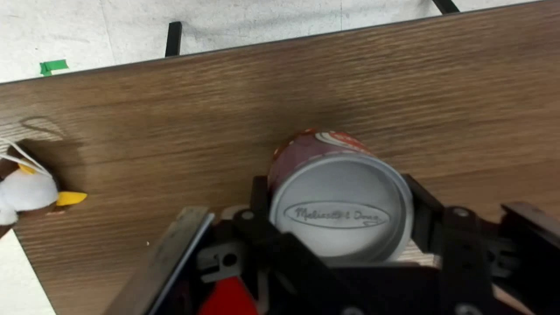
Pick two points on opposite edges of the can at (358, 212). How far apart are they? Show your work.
True span ~ 7.3 cm
Opposite edges: (276, 155), (405, 246)
Span in pixels = sqrt((405 - 276)**2 + (246 - 155)**2) = 158 px
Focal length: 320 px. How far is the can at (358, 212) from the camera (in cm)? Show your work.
Distance from the camera = focal length * true span / span in pixels = 320 * 7.3 / 158 = 14.8 cm
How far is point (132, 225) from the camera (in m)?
0.244
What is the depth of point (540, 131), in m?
0.227
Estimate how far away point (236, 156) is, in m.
0.227
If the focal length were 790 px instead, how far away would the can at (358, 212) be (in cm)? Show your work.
Distance from the camera = focal length * true span / span in pixels = 790 * 7.3 / 158 = 36.5 cm
